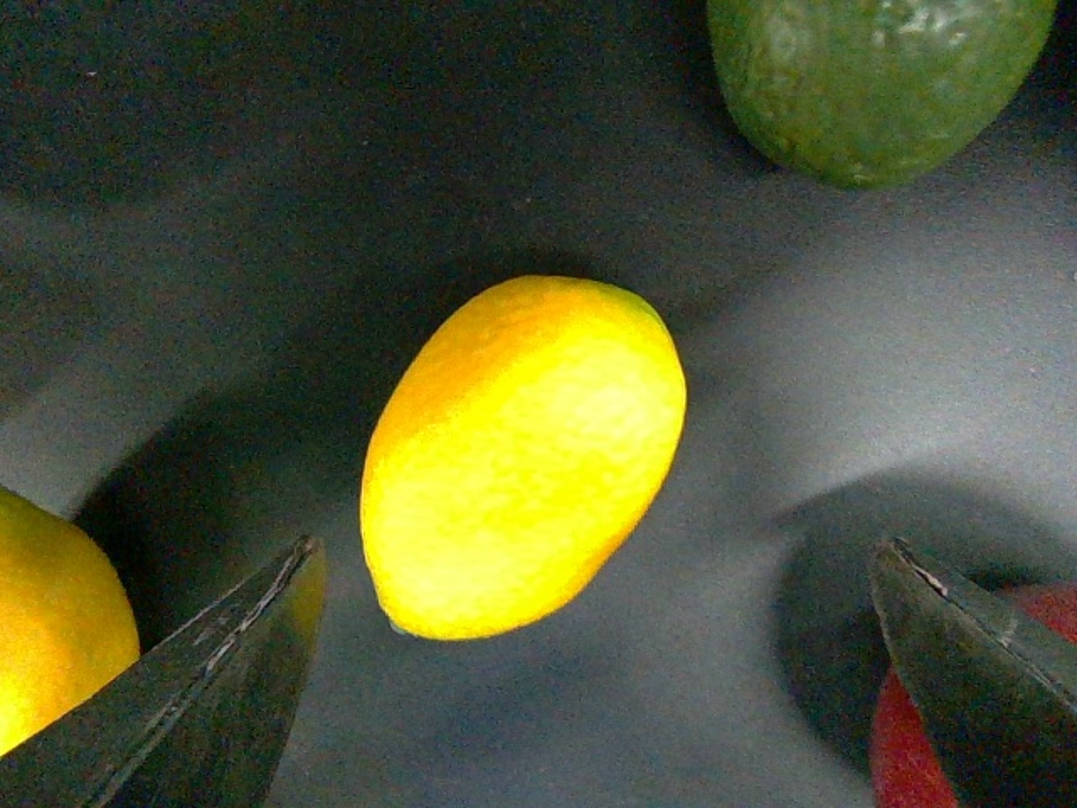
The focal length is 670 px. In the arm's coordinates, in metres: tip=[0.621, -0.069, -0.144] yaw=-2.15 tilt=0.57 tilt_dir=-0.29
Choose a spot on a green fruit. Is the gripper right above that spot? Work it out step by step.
Green fruit: pixel (877, 76)
Where the gripper would land: (604, 537)
Gap right in the picture ≈ 0.043 m
Gap up in the picture ≈ 0.077 m
Picture right, in the arm's axes = (cos(yaw), sin(yaw)) = (cos(-2.15), sin(-2.15)) = (-0.547, -0.837)
Picture up, in the arm's axes = (-sin(yaw), cos(yaw)) = (0.837, -0.547)
Move = gap right * picture right + gap up * picture up = 0.043 * (-0.547, -0.837) + 0.077 * (0.837, -0.547) = (0.041, -0.078) m
New position = tip + move = (0.621, -0.069) + (0.041, -0.078) = (0.662, -0.147) m
Distance to move = sqrt(0.041^2 + (-0.078)^2) = 0.088 m
Lined up (within 0.02 m)? 0.088 >= 0.02, so no
